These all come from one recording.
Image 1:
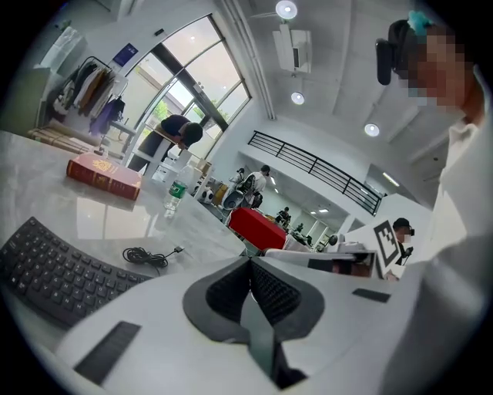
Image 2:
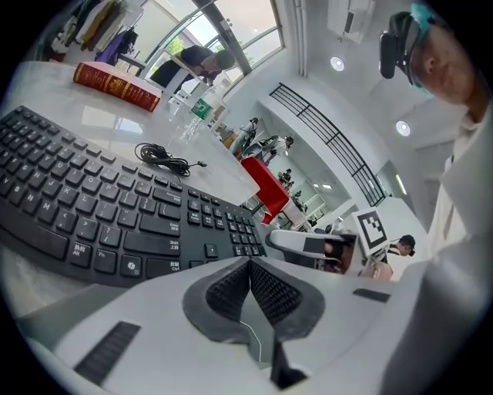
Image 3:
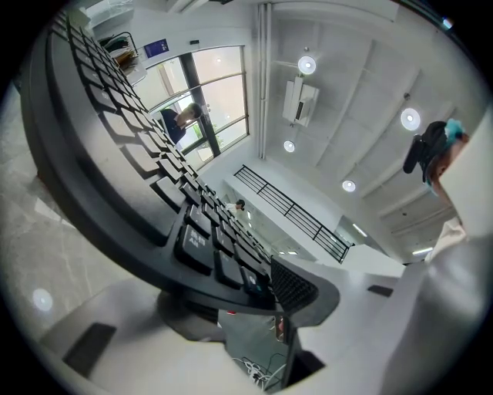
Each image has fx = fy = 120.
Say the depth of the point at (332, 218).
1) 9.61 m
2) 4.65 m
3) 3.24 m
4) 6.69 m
3) 3.24 m
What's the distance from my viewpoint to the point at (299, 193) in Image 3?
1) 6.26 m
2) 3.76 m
2) 3.76 m
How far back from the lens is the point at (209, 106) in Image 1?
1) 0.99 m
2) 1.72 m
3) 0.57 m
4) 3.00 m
4) 3.00 m
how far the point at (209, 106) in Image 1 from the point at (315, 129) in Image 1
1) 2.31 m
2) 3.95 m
2) 3.95 m
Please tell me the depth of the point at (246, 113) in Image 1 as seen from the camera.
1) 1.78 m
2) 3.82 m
2) 3.82 m
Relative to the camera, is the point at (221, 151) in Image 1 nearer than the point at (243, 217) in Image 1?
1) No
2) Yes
1) No
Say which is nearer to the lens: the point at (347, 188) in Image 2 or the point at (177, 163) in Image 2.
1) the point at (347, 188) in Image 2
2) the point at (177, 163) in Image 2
2) the point at (177, 163) in Image 2
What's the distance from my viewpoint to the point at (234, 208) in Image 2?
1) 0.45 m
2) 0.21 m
2) 0.21 m
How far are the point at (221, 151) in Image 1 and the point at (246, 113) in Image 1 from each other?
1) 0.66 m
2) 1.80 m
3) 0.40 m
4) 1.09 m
2) 1.80 m
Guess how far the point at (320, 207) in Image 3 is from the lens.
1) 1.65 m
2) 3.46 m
2) 3.46 m
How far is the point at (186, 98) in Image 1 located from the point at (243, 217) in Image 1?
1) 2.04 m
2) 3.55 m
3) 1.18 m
2) 3.55 m
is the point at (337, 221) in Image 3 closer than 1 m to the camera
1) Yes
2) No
2) No
